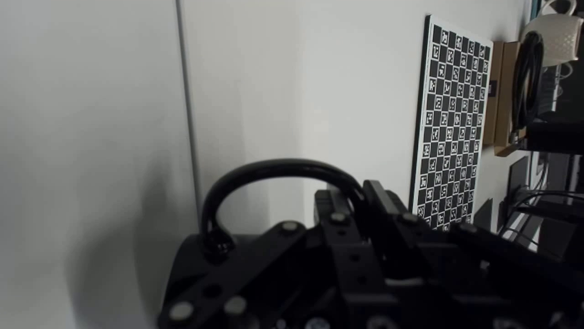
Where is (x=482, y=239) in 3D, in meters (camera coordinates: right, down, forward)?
(0.066, 0.026, 0.116)

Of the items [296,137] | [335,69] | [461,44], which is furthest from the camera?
[461,44]

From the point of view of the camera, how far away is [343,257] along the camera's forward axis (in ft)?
0.324

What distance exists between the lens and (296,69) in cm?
25.0

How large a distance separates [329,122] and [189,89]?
13.4cm

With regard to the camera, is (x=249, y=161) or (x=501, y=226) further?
(x=501, y=226)

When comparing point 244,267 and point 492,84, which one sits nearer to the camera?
point 244,267

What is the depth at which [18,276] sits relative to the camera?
0.142m

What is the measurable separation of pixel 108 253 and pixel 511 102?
28.66 inches

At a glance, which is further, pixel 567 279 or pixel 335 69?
pixel 335 69

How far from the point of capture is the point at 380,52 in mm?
338

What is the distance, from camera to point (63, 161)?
0.149 meters

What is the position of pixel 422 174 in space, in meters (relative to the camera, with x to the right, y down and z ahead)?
(0.174, 0.013, 0.447)

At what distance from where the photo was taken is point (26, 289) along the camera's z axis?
0.474 feet

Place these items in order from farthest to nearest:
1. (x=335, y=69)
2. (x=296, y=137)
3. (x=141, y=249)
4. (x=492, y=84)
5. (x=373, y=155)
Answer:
(x=492, y=84) > (x=373, y=155) > (x=335, y=69) > (x=296, y=137) > (x=141, y=249)

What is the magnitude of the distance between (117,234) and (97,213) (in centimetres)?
1.5

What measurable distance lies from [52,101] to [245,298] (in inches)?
4.79

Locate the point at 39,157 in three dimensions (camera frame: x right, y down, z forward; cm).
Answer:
(-10.7, -0.3, 14.2)

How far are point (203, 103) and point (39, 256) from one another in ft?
0.352

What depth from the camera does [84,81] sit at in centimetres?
15.1

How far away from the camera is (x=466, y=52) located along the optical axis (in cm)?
49.6

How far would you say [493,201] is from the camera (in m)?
0.807

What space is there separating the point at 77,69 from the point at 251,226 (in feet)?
0.459
